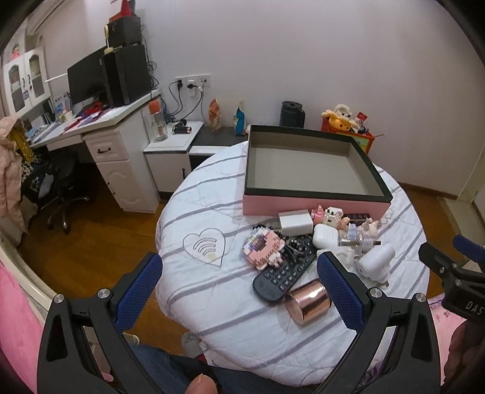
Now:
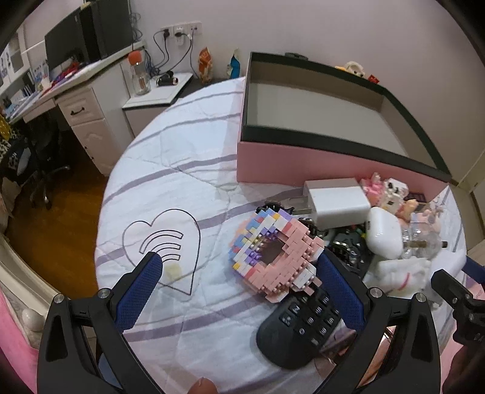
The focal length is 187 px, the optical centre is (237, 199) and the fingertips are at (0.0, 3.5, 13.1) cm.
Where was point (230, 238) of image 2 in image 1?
[239, 241]
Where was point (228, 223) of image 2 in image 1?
[238, 234]
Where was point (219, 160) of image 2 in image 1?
[233, 203]
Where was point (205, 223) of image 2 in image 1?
[227, 234]
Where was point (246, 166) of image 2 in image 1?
[247, 207]
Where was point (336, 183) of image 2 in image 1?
[295, 212]
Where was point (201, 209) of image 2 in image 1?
[225, 228]
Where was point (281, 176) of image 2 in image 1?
[266, 211]
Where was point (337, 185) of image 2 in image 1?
[296, 213]
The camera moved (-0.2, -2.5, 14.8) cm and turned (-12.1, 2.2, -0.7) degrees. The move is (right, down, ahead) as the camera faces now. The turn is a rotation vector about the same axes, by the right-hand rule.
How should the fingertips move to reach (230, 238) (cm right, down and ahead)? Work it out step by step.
Same point in image 1: (239, 241)
Lens distortion: small
Without the rotation = (239, 241) rotated by (12.1, -2.2, 0.7) degrees = (232, 201)
Disparity in y = 201 - 238 = -37 px
Pixels from centre = 201 - 199 = 2 px
Depth = (focal length * move down - pixels from centre * move ahead) / disparity = (187 * (-2.5) - 2 * 14.8) / (-37) = (-467.5 - 29.6) / (-37) = -497.1 / (-37) = 13.4 cm
Right of the camera = (x - centre x) * depth / focal length = (230 - 237) * 13.4 / 187 = -0.5 cm
Down from the camera = (y - centre y) * depth / focal length = (238 - 199) * 13.4 / 187 = 2.8 cm
Offset = (right, down, depth) - fingertips = (-0.5, 2.8, 13.4) - (0.0, 3.5, 13.1) = (-0.5, -0.7, 0.3) cm
Between the fingers? maybe
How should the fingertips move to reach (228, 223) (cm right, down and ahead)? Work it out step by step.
Same point in image 1: (238, 234)
Lens distortion: small
Without the rotation = (238, 234) rotated by (12.1, -2.2, 0.7) degrees = (231, 194)
Disparity in y = 194 - 223 = -29 px
Pixels from centre = 194 - 199 = -5 px
Depth = (focal length * move down - pixels from centre * move ahead) / disparity = (187 * (-2.5) - (-5) * 14.8) / (-29) = (-467.5 - (-74)) / (-29) = -393.5 / (-29) = 13.6 cm
Right of the camera = (x - centre x) * depth / focal length = (228 - 237) * 13.6 / 187 = -0.7 cm
Down from the camera = (y - centre y) * depth / focal length = (223 - 199) * 13.6 / 187 = 1.7 cm
Offset = (right, down, depth) - fingertips = (-0.7, 1.7, 13.6) - (0.0, 3.5, 13.1) = (-0.7, -1.8, 0.5) cm
Between the fingers? maybe
